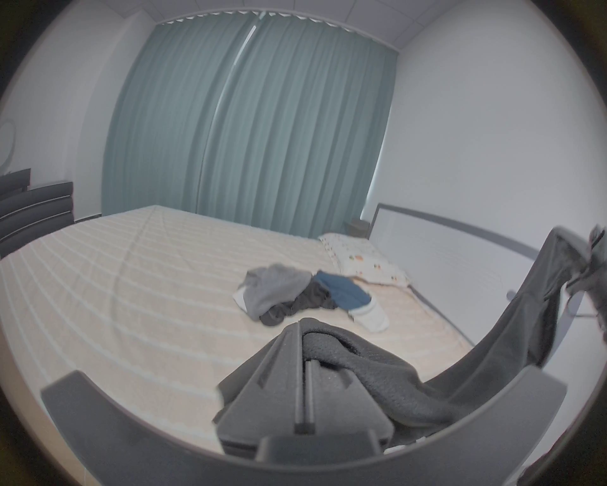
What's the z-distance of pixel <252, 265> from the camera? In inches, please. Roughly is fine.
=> The camera is 27 in from pixel <252, 265>.
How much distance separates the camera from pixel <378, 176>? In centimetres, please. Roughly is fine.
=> That's 148 cm.
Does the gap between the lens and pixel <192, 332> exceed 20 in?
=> No
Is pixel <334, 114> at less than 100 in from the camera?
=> Yes
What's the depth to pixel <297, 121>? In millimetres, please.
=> That's 1322 mm.
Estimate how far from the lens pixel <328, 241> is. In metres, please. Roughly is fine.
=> Roughly 1.23 m from the viewpoint.
